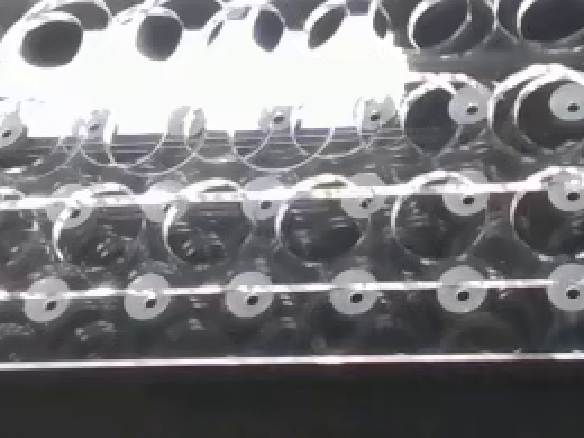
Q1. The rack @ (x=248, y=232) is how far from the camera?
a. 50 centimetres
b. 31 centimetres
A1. b. 31 centimetres

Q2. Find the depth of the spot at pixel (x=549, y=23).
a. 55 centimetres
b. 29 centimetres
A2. b. 29 centimetres

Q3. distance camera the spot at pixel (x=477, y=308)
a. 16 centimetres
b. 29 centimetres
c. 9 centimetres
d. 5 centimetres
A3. b. 29 centimetres

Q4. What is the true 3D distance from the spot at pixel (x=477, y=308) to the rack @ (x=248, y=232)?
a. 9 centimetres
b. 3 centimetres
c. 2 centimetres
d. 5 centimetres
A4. d. 5 centimetres

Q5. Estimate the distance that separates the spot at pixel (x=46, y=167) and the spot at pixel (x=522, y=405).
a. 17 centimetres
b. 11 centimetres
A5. b. 11 centimetres

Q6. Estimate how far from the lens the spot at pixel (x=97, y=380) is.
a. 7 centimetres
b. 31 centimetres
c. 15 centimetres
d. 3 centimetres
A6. b. 31 centimetres

